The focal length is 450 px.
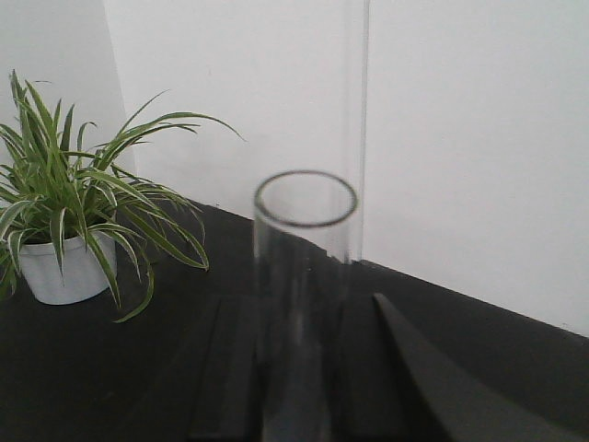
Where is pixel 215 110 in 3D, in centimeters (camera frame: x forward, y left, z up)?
(99.7, 17.3, 21.1)

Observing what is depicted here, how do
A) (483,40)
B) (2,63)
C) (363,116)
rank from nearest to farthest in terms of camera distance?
(483,40)
(363,116)
(2,63)

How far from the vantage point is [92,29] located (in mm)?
1107

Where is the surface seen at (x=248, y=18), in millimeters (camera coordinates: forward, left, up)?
(853, 87, 352)

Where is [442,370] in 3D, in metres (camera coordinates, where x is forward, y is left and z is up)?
(0.084, -0.027, -0.030)

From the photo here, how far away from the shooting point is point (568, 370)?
617 millimetres

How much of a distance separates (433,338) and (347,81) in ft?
1.42

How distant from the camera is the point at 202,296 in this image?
30.95 inches

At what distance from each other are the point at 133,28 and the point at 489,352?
1.00m

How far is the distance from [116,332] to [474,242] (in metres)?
0.58

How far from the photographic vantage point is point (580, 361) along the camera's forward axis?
24.89 inches

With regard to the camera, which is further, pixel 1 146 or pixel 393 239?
pixel 1 146

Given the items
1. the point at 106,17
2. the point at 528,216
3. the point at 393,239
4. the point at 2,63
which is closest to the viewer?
the point at 528,216

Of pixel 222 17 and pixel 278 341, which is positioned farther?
pixel 222 17

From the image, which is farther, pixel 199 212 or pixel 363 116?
pixel 199 212

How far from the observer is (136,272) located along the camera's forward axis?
857 mm

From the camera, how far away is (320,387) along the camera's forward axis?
0.332ft

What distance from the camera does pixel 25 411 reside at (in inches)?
22.59

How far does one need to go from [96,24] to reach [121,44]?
73 mm

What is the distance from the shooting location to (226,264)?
2.883 feet

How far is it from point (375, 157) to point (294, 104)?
191mm

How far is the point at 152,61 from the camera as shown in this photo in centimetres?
107.6
